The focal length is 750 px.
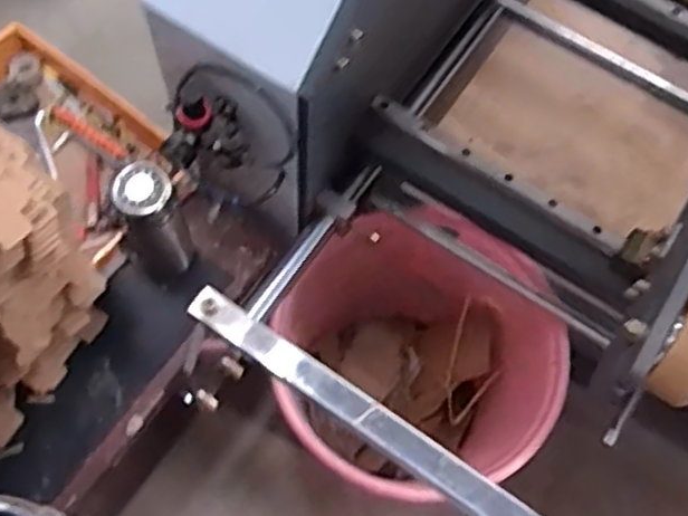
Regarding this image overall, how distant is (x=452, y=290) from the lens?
1408 mm

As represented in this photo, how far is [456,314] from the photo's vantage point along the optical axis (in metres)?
1.353

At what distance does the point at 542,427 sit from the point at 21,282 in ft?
2.282

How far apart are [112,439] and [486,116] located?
1.148m

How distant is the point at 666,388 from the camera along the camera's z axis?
2.291 ft

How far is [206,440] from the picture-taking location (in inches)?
53.81

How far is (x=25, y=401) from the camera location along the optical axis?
91.2 cm

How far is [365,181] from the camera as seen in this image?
106.2cm

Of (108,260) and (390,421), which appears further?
(108,260)

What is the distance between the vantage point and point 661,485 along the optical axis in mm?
1348

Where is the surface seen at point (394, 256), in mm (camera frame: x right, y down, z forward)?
(86, -3, 1284)

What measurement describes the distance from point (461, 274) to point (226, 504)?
603 millimetres

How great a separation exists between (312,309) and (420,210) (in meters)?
0.295

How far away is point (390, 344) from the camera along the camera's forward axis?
1456 mm

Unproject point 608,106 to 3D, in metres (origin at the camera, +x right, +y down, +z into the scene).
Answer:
(0.590, -0.339, 1.705)

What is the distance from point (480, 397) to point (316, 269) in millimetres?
345

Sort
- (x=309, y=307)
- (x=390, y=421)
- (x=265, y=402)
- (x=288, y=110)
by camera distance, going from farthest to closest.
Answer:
(x=265, y=402), (x=309, y=307), (x=288, y=110), (x=390, y=421)

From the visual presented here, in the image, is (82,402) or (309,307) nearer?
(82,402)

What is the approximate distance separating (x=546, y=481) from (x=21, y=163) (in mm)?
1151

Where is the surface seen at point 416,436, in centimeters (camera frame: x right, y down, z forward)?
(6.3, 15.7, 66.4)

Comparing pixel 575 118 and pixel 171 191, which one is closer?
pixel 171 191

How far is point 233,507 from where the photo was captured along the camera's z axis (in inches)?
53.51

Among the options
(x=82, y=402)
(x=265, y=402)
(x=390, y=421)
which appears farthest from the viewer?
(x=265, y=402)
